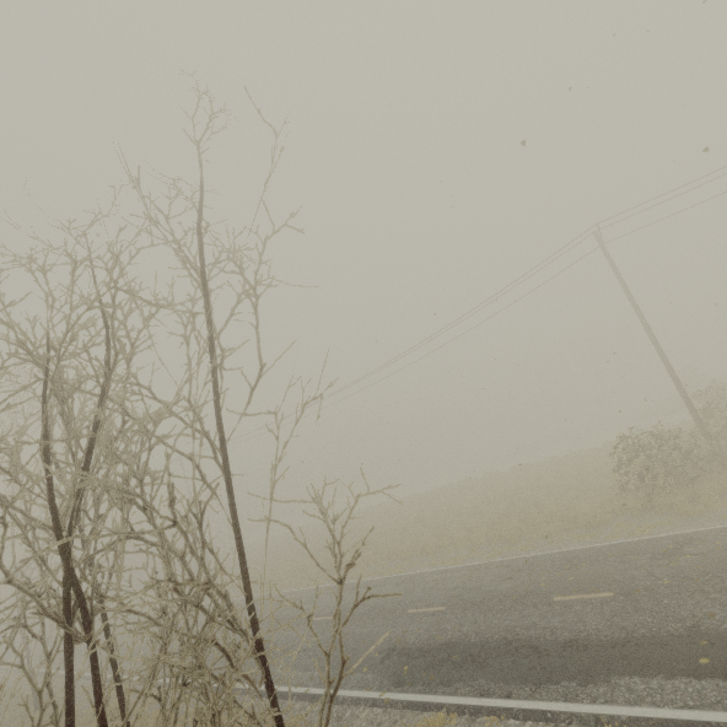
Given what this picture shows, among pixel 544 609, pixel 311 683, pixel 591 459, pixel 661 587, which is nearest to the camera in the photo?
pixel 661 587

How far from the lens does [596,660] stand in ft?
24.8

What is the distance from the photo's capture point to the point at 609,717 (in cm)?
630

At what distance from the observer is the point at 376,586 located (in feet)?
55.3

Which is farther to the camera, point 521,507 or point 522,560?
point 521,507

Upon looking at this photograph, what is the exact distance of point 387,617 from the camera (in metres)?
13.2

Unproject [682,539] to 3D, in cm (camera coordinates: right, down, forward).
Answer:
(919, 511, 1090)

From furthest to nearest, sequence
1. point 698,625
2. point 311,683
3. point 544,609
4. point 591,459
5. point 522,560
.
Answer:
point 591,459 > point 522,560 > point 311,683 > point 544,609 > point 698,625

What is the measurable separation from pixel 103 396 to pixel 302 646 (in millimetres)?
12902

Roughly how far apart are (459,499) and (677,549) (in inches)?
763

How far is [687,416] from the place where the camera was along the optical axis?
97.4 ft

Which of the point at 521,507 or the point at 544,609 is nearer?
the point at 544,609

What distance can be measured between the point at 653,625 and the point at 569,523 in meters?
8.63

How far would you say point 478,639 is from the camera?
32.2 feet

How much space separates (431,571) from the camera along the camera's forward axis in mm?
16199

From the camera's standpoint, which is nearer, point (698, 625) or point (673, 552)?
point (698, 625)

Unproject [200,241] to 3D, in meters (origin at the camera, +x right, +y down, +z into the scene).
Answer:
(-2.42, -1.81, 6.01)

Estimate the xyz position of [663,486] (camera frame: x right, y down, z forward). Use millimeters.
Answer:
(11758, 4870, 14879)

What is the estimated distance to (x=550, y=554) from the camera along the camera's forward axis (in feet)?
43.9

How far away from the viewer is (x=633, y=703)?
6.35 m

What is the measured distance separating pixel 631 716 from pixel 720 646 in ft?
7.16

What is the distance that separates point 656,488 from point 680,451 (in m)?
1.88

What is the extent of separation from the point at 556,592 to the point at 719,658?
4.31 meters
